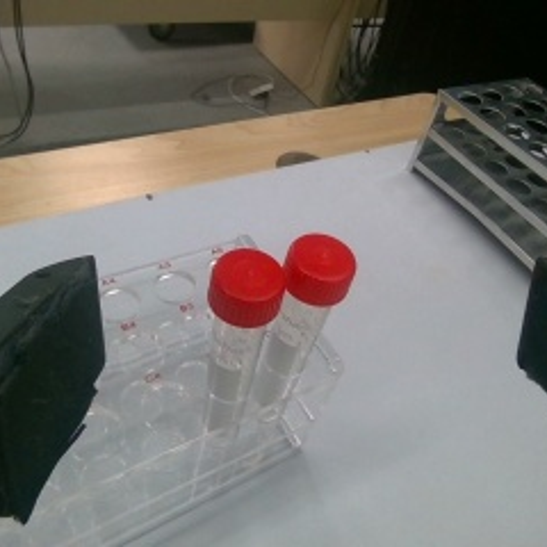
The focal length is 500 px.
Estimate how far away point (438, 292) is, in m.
0.329
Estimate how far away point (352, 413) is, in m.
0.257
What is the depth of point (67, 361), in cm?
8.1
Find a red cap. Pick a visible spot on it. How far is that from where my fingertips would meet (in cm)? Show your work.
Where the fingertips would meet: at (303, 282), depth ≈ 11.2 cm
Red cap: at (247, 283), depth ≈ 13.3 cm
Forward = object depth - fingertip depth = 13.3 - 11.2 = 2.1 cm
Right of the fingertips ≈ -1.3 cm
Down from the fingertips ≈ 0.1 cm
Straight-line distance = sqrt(forward^2 + right^2 + down^2) = sqrt(2.1^2 + (-1.3)^2 + 0.1^2) = 2.5 cm
